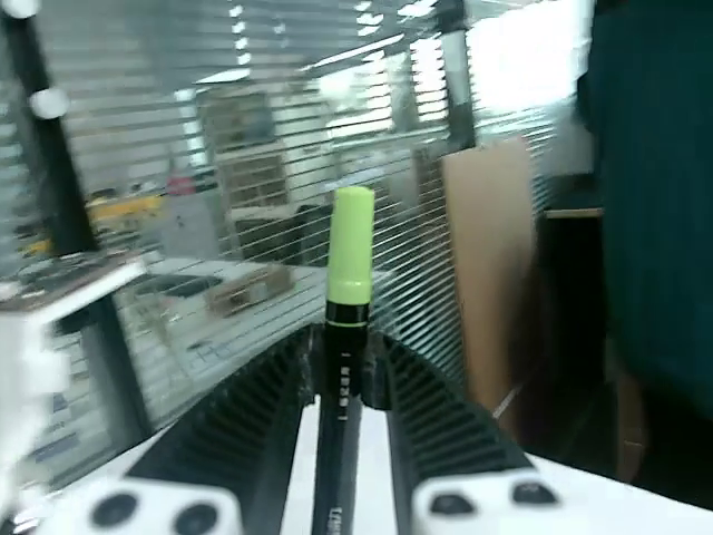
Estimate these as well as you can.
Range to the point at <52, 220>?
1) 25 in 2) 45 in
1
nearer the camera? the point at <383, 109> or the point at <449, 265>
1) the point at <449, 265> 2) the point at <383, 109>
2
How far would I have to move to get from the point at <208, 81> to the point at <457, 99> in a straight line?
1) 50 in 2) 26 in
2
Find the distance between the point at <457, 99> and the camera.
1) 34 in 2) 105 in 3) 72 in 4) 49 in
4
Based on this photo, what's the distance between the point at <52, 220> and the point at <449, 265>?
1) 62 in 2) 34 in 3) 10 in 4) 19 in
2
